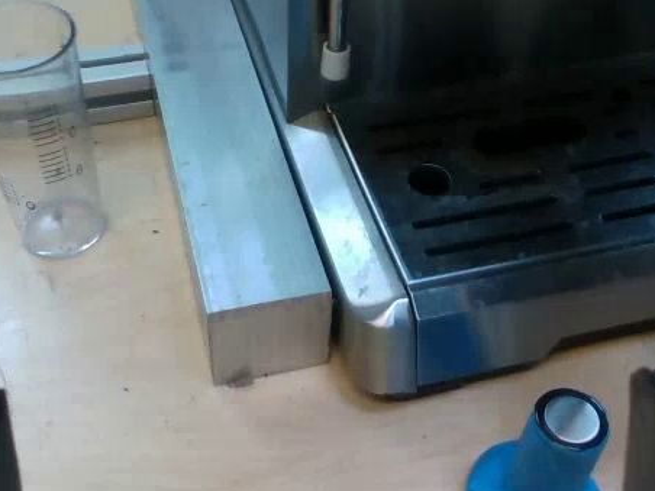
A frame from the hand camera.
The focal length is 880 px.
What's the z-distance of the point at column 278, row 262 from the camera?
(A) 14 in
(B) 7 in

A

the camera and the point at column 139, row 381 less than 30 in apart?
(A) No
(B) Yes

B

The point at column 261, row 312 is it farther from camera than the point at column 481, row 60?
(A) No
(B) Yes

A

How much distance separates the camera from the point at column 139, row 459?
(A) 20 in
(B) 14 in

B

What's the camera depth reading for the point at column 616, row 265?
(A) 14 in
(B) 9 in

A

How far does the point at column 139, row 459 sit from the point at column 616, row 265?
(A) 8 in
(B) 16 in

A

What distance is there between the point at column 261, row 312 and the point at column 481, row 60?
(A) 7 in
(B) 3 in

A

